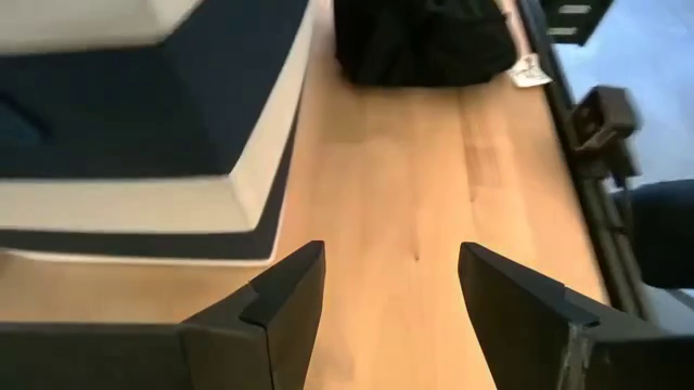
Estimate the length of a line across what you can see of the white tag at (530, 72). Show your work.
Actual size ≈ 3.7 cm
Edge pixels: (514, 83), (540, 67)
Size in the image = √((540 − 514)² + (83 − 67)²) = 31 px
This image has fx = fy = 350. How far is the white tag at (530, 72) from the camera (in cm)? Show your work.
Depth = focal length × actual size / size in the image = 350 × 3.7 / 31 = 41.8 cm
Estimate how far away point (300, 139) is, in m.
0.362
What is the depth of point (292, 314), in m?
0.074
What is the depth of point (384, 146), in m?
0.357
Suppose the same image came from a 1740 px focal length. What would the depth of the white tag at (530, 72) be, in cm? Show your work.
Depth = focal length × actual size / size in the image = 1740 × 3.7 / 31 = 207.7 cm
